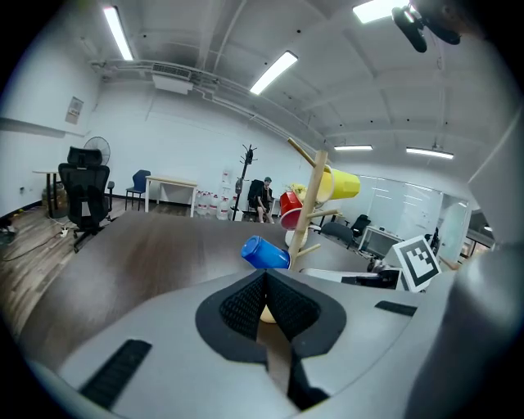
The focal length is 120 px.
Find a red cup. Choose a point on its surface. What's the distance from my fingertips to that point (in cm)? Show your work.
Where the fingertips would meet: at (271, 264), depth ≈ 11.0 cm
Red cup: at (290, 204), depth ≈ 26.7 cm
Forward = object depth − fingertip depth = 26.7 − 11.0 = 15.7 cm
Right of the fingertips ≈ 5.2 cm
Down from the fingertips ≈ -6.2 cm
Straight-line distance = √(forward² + right² + down²) = √(15.7² + 5.2² + (-6.2)²) = 17.7 cm
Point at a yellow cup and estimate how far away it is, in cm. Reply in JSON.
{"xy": [337, 185], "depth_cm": 19.2}
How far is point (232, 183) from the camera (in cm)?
335.6
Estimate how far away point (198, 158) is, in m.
2.767
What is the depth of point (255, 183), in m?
3.498
